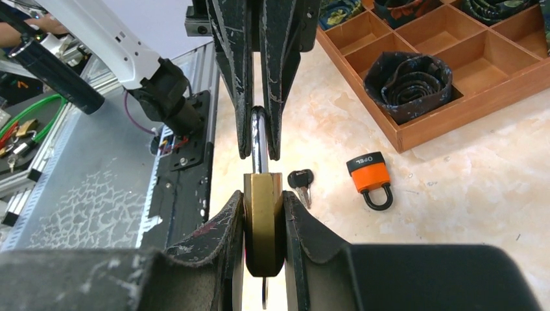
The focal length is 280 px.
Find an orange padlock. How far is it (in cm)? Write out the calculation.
Location: (367, 170)
Edge pixels: (363, 155), (381, 210)
Span in the image = √((381 − 363)² + (210 − 155)²) = 58 px
True span ≈ 7.0 cm
Depth = focal length × true span / span in the image = 280 × 7.0 / 58 = 33.8 cm
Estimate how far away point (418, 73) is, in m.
0.364
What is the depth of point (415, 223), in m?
0.313
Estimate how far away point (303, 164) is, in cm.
41.8
